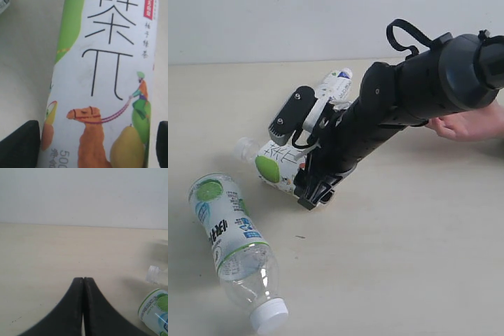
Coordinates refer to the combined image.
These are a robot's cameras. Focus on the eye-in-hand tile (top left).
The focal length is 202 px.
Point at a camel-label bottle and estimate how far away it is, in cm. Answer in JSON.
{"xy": [103, 70], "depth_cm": 10.5}
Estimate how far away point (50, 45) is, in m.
0.171
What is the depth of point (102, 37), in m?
0.109
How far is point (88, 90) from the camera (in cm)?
10.2
